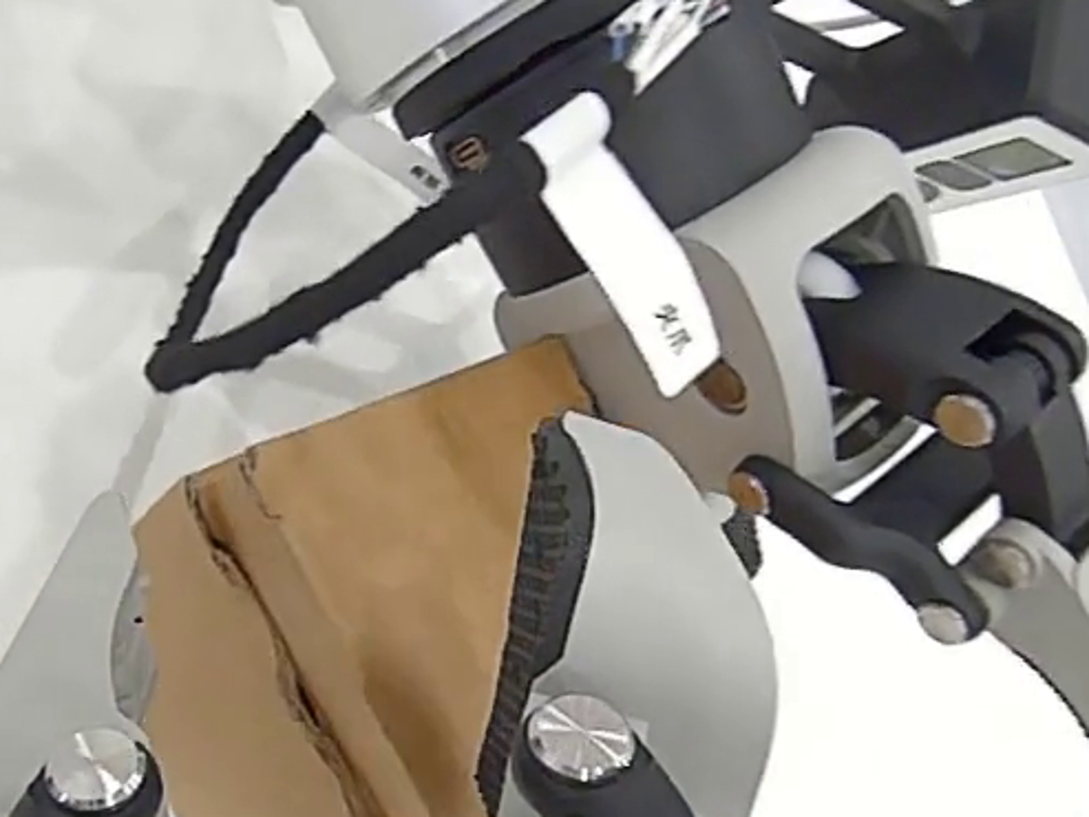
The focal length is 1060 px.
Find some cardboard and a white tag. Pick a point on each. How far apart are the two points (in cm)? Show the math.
Cardboard: pixel (323, 815), depth ≈ 16.1 cm
White tag: pixel (597, 208), depth ≈ 12.3 cm
Offset across the image ≈ 9.0 cm
Depth offset = 16.1 - 12.3 = 3.8 cm
Total distance = √(offset across the image² + depth offset²) = √(9.0² + 3.8²) = 9.8 cm
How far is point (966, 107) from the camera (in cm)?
20.5
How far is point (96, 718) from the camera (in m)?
0.097
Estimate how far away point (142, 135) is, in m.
0.255
